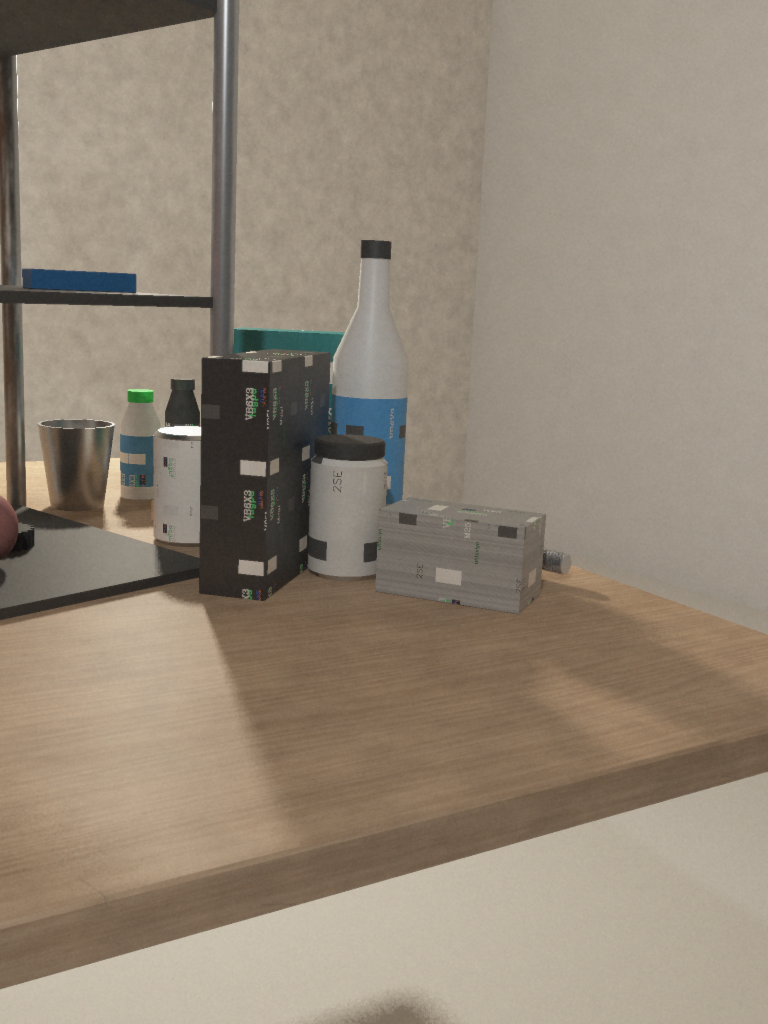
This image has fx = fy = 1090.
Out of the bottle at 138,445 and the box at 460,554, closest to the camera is the box.
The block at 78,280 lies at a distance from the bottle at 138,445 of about 0.37 metres.
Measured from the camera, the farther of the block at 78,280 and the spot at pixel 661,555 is the spot at pixel 661,555.
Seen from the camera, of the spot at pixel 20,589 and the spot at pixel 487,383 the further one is the spot at pixel 487,383.
